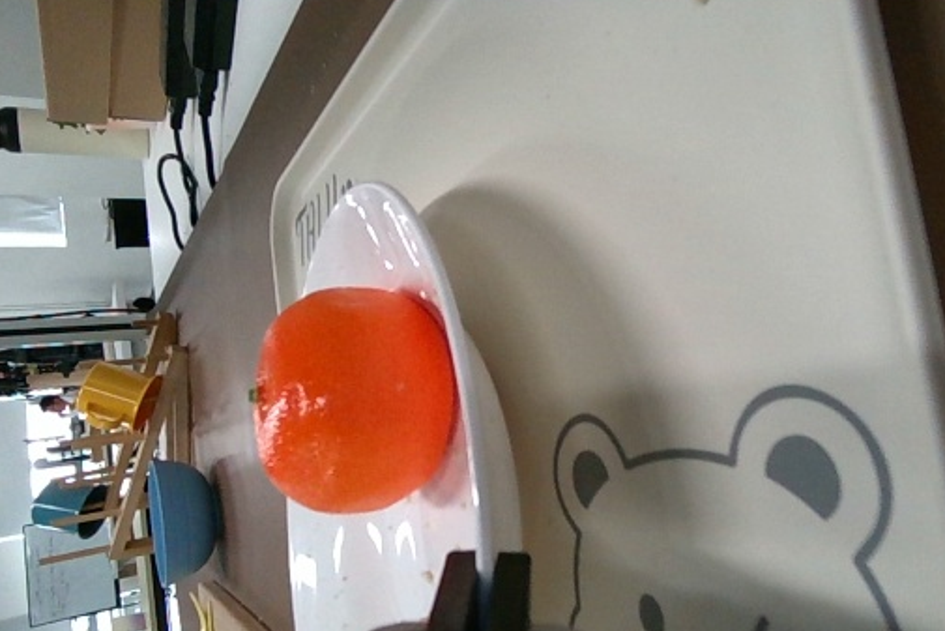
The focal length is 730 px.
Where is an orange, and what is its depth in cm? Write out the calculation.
Pixel: (354, 373)
Edges: (355, 289), (355, 512)
Span in the image = 512 - 289 = 223 px
True span ~ 7.0 cm
Depth = focal length * true span / span in the image = 730 * 7.0 / 223 = 22.9 cm
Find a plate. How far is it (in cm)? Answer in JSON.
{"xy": [367, 570], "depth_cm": 29.9}
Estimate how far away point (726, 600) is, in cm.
15.5
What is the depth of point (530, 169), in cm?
21.0
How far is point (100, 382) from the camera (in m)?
0.827
